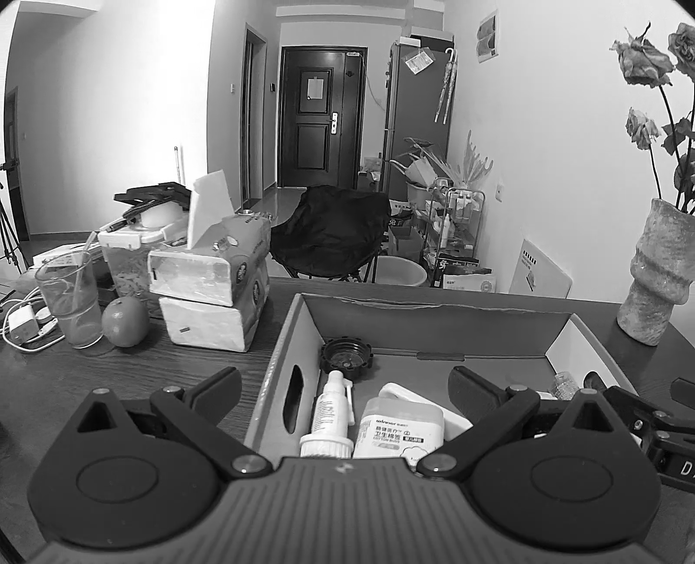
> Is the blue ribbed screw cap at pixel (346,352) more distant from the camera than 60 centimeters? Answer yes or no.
no
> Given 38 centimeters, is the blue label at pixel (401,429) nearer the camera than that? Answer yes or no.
yes
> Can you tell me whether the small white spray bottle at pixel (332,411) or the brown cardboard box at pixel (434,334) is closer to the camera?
the small white spray bottle
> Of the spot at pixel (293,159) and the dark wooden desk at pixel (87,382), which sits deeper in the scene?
the spot at pixel (293,159)
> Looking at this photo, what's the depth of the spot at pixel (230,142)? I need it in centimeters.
272.4 centimeters
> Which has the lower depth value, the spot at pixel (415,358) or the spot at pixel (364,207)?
the spot at pixel (415,358)
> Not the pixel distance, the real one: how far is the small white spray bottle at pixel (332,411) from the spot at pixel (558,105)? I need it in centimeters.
144.2 centimeters
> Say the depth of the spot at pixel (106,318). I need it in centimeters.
30.7 centimeters
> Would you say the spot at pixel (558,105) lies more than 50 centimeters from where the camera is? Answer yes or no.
yes
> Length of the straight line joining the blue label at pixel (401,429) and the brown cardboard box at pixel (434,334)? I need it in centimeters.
15.1 centimeters
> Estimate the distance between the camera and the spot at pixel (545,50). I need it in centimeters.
94.9 centimeters
